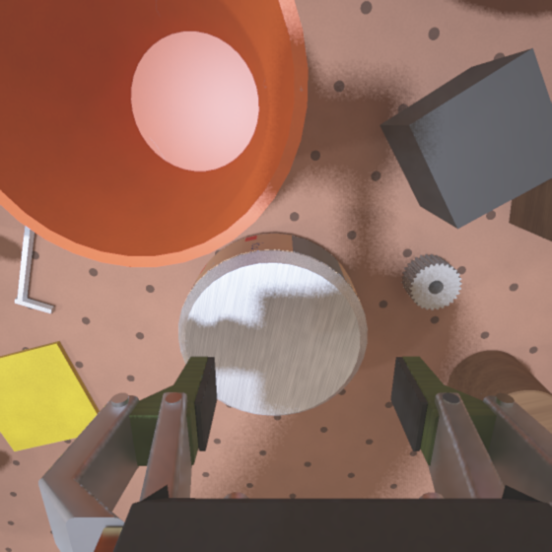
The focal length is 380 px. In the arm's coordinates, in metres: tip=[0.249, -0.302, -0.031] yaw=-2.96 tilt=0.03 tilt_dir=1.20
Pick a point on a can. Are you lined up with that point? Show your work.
Can: pixel (275, 324)
Going straight down, the gripper lands at: (300, 333)
Gap right in the image ≈ -0.010 m
Gap up in the image ≈ 0.004 m
Image right, in the arm's axes = (cos(yaw), sin(yaw)) = (cos(-2.96), sin(-2.96)) = (-0.984, -0.181)
Image up, in the arm's axes = (-sin(yaw), cos(yaw)) = (0.181, -0.984)
Move = gap right × image right + gap up × image up = -0.010 × (-0.984, -0.181) + 0.004 × (0.181, -0.984) = (0.011, -0.002) m
Target = tip + move = (0.249, -0.302) + (0.011, -0.002) = (0.260, -0.304) m
Distance to move = √(0.011² + (-0.002)²) = 0.011 m
Lined up (within 0.02 m)? 0.011 < 0.02, so yes
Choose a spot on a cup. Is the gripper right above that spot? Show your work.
Cup: pixel (147, 121)
Going straight down, the gripper lands at: (300, 333)
Gap right in the image ≈ -0.066 m
Gap up in the image ≈ 0.085 m
Image right, in the arm's axes = (cos(yaw), sin(yaw)) = (cos(-2.96), sin(-2.96)) = (-0.984, -0.181)
Image up, in the arm's axes = (-sin(yaw), cos(yaw)) = (0.181, -0.984)
Move = gap right × image right + gap up × image up = -0.066 × (-0.984, -0.181) + 0.085 × (0.181, -0.984) = (0.080, -0.072) m
Target = tip + move = (0.249, -0.302) + (0.080, -0.072) = (0.329, -0.374) m
Distance to move = √(0.080² + (-0.072)²) = 0.108 m
Lined up (within 0.02 m)? 0.108 ≥ 0.02, so no
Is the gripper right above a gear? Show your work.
Gear: pixel (428, 273)
Going straight down, the gripper lands at: (300, 333)
Gap right in the image ≈ 0.060 m
Gap up in the image ≈ 0.020 m
Image right, in the arm's axes = (cos(yaw), sin(yaw)) = (cos(-2.96), sin(-2.96)) = (-0.984, -0.181)
Image up, in the arm's axes = (-sin(yaw), cos(yaw)) = (0.181, -0.984)
Move = gap right × image right + gap up × image up = 0.060 × (-0.984, -0.181) + 0.020 × (0.181, -0.984) = (-0.055, -0.031) m
Target = tip + move = (0.249, -0.302) + (-0.055, -0.031) = (0.194, -0.333) m
Distance to move = √((-0.055)² + (-0.031)²) = 0.063 m
Lined up (within 0.02 m)? 0.063 ≥ 0.02, so no
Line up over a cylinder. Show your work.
Cylinder: pixel (503, 379)
Going straight down, the gripper lands at: (300, 333)
Gap right in the image ≈ 0.099 m
Gap up in the image ≈ -0.031 m
Image right, in the arm's axes = (cos(yaw), sin(yaw)) = (cos(-2.96), sin(-2.96)) = (-0.984, -0.181)
Image up, in the arm's axes = (-sin(yaw), cos(yaw)) = (0.181, -0.984)
Move = gap right × image right + gap up × image up = 0.099 × (-0.984, -0.181) + (-0.031) × (0.181, -0.984) = (-0.103, 0.013) m
Target = tip + move = (0.249, -0.302) + (-0.103, 0.013) = (0.146, -0.289) m
Distance to move = √((-0.103)² + 0.013²) = 0.104 m
Lined up to begin with (within 0.02 m)? 0.104 ≥ 0.02, so no
